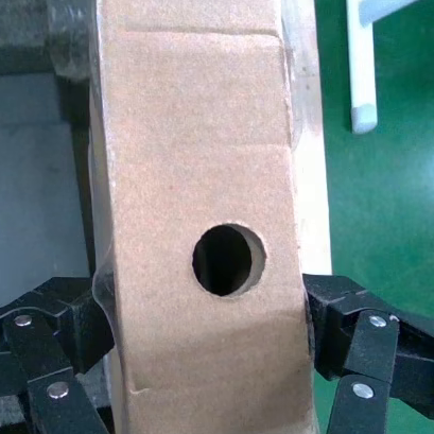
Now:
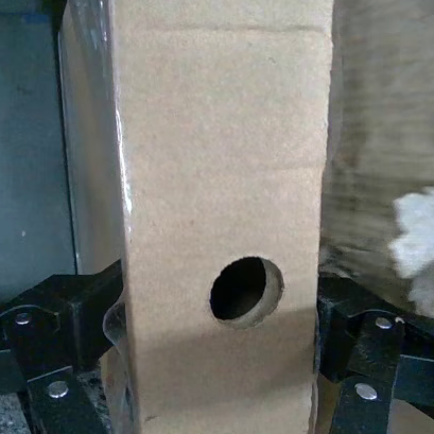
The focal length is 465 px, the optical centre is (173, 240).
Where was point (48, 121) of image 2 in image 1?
[70, 188]
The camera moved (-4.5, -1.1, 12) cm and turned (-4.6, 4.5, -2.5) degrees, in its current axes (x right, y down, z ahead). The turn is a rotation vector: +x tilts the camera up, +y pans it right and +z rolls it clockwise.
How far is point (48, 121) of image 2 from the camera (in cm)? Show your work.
Match in image 1: (70, 188)
Lens distortion: small
Corrected for the turn = (70, 188) rotated by (4.6, -4.5, 2.5) degrees = (33, 143)
Shift in y = 143 − 121 = 22 px
Pixels from centre = 143 − 240 = -97 px
Depth = (focal length × move down − pixels from centre × move ahead) ÷ shift = (465 × (-1.1) − (-97) × 12) ÷ 22 = (-511.5 − (-1164)) ÷ 22 = 652.5 ÷ 22 = 29.7 cm
